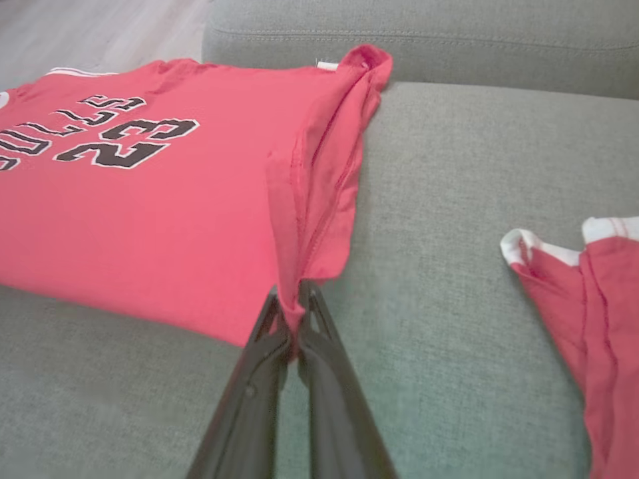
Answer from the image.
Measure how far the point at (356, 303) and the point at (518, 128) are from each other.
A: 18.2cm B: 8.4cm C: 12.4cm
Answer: A: 18.2cm
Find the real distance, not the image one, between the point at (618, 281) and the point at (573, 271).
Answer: 1.9cm.
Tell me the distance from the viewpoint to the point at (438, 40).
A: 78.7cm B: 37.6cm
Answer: B: 37.6cm
